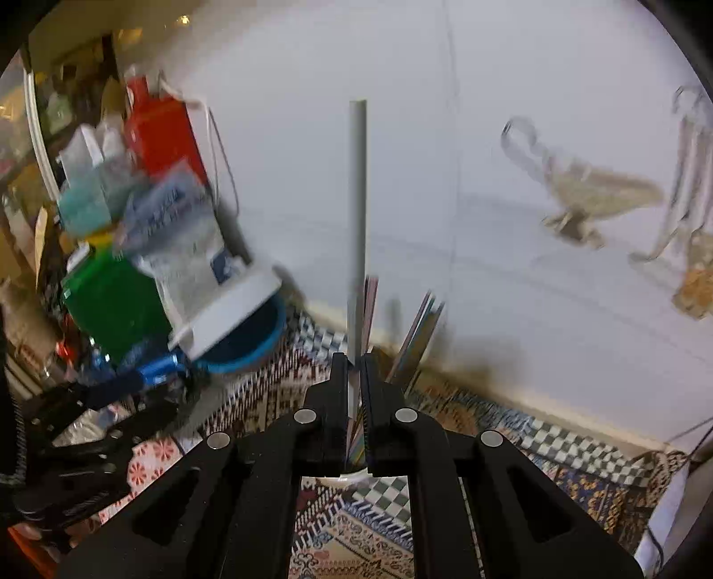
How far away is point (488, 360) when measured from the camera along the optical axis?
11.35 inches

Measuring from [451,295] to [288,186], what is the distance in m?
0.227

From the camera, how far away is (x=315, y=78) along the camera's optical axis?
194 millimetres

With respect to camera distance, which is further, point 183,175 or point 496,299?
point 183,175

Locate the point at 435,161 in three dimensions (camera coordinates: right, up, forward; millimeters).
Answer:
(68, 105, 191)

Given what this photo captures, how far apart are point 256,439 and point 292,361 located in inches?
14.54

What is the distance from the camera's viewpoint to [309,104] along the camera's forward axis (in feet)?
0.717

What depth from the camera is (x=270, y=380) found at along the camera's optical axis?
40.2 centimetres

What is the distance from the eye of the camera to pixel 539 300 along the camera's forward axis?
0.204 m

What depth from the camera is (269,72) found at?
0.210 m

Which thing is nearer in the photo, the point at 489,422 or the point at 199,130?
the point at 489,422

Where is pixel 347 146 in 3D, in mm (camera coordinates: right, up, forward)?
(-1, 137, 230)

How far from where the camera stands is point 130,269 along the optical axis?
320 millimetres

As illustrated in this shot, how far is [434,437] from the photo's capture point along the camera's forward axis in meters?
0.066

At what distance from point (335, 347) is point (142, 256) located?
1.020 ft

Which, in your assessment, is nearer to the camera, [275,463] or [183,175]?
[275,463]

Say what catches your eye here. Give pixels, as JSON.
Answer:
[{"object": "grey straw", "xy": [358, 187]}]

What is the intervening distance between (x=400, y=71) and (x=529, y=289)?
0.209 meters
